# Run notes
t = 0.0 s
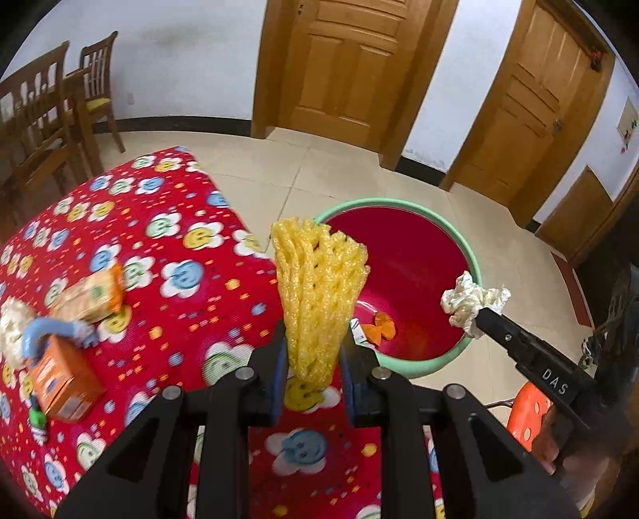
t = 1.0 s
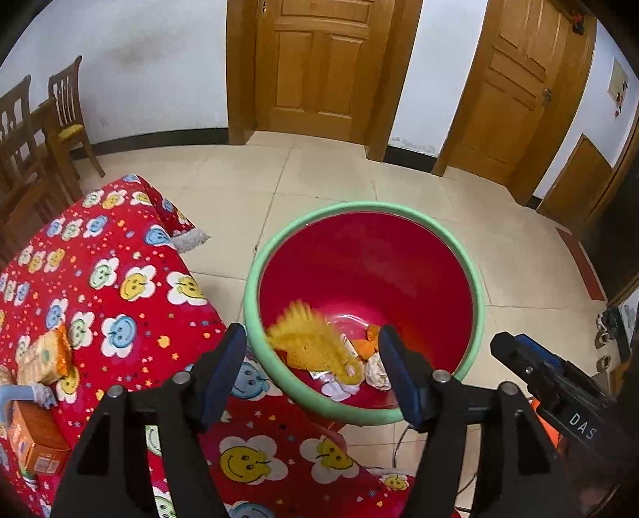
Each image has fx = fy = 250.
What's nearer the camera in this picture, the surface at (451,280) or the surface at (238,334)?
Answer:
The surface at (238,334).
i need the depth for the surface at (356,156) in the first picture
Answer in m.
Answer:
1.52 m.
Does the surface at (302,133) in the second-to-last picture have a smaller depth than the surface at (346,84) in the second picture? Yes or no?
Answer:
No.
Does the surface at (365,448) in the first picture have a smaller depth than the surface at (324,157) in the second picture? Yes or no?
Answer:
Yes.
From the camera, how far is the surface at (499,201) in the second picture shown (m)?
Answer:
1.46 m.
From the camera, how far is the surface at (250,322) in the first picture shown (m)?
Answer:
0.17 m.
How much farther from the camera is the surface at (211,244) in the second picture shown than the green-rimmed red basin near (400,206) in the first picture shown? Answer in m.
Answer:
0.59 m.
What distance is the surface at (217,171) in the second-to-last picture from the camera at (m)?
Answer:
1.19 m.
